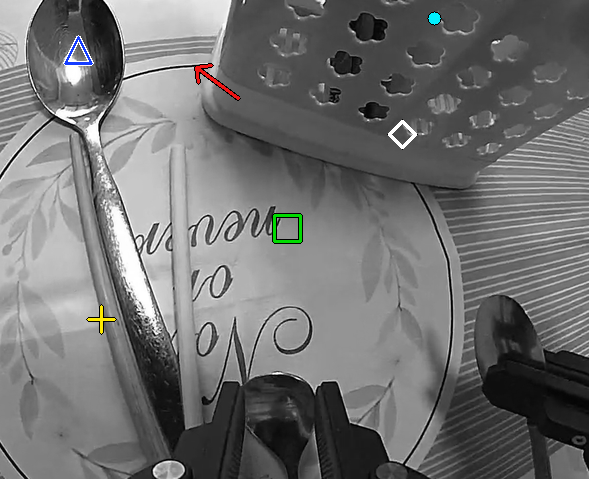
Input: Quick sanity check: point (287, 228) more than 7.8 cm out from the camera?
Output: yes
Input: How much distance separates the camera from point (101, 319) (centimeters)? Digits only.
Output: 12.6
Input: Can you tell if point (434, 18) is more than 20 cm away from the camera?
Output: no
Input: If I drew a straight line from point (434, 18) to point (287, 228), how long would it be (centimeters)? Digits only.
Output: 9.0
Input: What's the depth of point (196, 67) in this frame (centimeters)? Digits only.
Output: 16.6
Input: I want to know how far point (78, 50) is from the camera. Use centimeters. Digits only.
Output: 14.3
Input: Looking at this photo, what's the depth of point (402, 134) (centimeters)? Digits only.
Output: 14.6
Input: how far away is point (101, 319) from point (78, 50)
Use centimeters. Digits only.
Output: 11.2
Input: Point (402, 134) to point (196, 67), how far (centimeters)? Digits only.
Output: 9.2
